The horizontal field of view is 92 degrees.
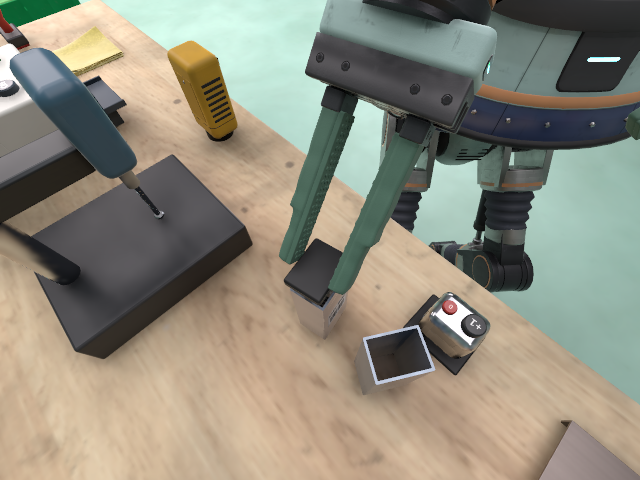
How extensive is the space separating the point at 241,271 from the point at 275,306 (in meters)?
0.06

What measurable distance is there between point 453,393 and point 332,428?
0.360ft

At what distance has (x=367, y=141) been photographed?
64.53 inches

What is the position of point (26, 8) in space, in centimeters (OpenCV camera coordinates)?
(-68.2, -53.8, 71.7)

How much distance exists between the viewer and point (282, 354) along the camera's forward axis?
0.29 metres

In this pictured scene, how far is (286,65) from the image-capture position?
6.621 feet

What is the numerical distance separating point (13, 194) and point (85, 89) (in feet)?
0.29

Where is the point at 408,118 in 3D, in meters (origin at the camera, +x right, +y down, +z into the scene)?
(0.043, -0.060, 0.151)

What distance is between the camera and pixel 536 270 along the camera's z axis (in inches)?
48.78

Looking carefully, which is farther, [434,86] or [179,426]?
[179,426]

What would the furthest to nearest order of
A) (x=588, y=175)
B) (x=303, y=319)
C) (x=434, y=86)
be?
(x=588, y=175) → (x=303, y=319) → (x=434, y=86)

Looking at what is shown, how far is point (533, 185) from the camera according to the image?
27.27 inches

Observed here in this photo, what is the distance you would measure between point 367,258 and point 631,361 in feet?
4.29

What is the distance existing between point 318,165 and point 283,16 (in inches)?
107.98

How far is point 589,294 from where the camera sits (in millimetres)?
1183

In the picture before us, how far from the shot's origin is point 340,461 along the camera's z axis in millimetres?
248

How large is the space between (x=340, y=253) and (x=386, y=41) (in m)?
0.12

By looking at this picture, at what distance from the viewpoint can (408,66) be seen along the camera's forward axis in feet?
0.46

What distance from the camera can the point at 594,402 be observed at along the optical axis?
264 mm

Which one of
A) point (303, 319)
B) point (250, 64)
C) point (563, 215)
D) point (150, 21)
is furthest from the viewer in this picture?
point (150, 21)

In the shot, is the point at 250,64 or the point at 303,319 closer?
the point at 303,319

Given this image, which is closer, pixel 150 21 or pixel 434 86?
pixel 434 86

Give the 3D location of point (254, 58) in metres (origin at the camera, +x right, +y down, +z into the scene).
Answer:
(-0.439, -1.216, 2.071)
